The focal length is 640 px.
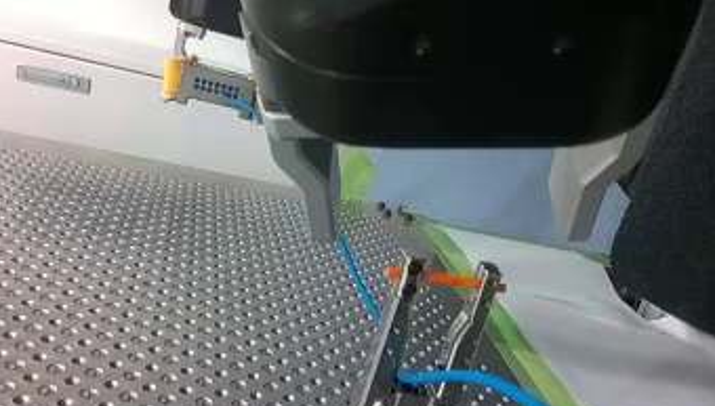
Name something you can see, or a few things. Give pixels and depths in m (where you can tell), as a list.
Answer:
- connector (215,85): 0.420 m
- forked clip (400,327): 0.189 m
- cable (360,278)

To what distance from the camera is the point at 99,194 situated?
640 mm

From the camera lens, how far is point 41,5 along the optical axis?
117.4 centimetres

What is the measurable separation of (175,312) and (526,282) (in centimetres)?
42.8

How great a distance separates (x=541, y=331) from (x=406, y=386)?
0.444 m

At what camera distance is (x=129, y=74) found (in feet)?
3.900

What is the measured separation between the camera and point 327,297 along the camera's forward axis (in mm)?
548

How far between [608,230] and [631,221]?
168mm

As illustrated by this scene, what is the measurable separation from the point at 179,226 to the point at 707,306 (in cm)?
62.7

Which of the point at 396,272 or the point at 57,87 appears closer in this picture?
the point at 396,272

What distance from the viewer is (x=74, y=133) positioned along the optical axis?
1.193m

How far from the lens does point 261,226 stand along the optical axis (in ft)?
2.207

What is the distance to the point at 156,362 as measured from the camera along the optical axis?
15.61 inches

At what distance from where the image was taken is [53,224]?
547 millimetres

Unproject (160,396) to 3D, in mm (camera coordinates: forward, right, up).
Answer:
(368, -110, -109)

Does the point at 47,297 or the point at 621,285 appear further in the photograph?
the point at 621,285

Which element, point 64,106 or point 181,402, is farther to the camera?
point 64,106

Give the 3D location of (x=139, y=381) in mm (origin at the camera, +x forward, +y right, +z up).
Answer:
(374, -124, -102)
